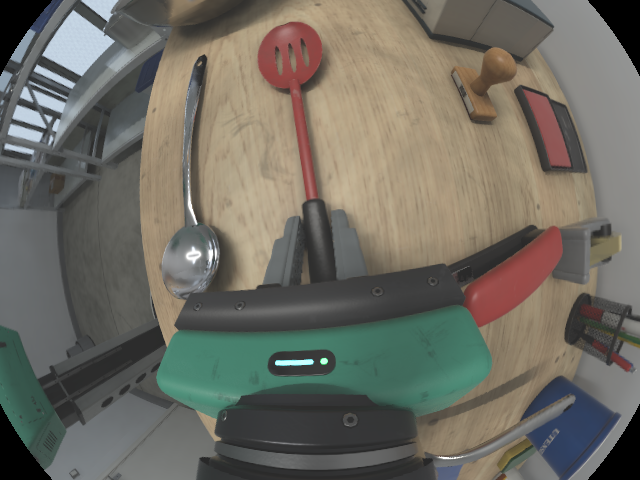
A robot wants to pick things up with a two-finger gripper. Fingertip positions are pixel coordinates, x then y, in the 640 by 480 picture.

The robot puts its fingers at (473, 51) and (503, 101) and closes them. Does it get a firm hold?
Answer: Yes

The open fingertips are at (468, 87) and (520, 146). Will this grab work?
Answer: No

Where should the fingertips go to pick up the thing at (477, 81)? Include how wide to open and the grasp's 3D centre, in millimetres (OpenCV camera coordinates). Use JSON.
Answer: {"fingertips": [[463, 55], [515, 91]], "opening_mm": 58, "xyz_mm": [149, -146, 106]}

